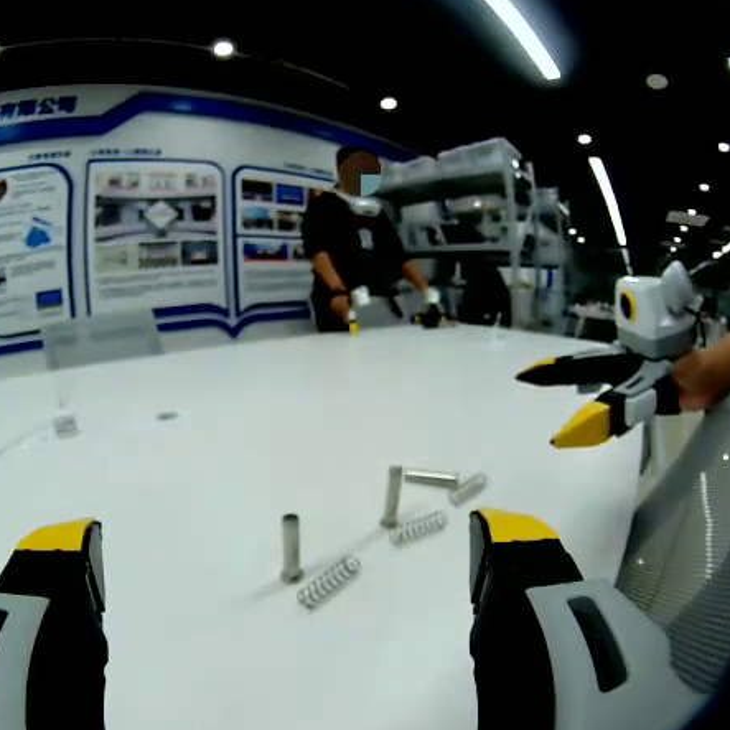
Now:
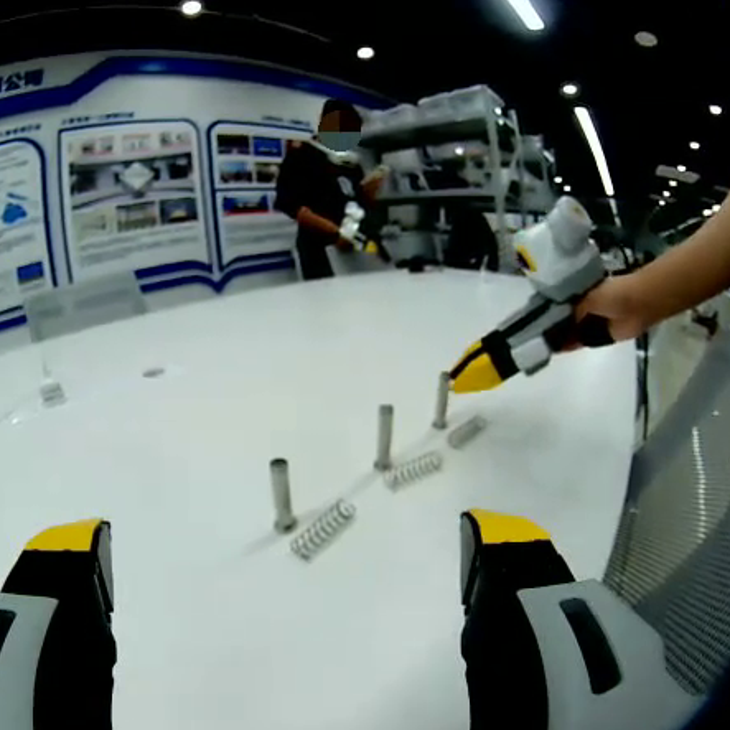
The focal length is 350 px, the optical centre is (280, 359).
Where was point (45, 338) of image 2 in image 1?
[60, 367]
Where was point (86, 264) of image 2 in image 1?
[105, 297]
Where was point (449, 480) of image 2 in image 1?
[451, 538]
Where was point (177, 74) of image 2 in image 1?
[205, 116]
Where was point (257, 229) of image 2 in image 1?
[275, 277]
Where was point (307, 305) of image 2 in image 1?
[319, 358]
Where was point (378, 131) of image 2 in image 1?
[398, 183]
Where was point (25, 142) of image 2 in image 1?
[54, 168]
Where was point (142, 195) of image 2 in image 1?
[165, 234]
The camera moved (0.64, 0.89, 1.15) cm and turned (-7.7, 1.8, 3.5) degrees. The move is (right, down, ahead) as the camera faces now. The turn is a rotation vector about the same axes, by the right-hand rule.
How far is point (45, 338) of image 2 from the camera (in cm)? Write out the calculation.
In image 1: (60, 367)
Lens distortion: too large to triangulate
Depth ≈ 90.9 cm
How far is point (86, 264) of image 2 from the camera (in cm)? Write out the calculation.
In image 1: (105, 297)
Lens distortion: too large to triangulate
Depth ≈ 185.4 cm
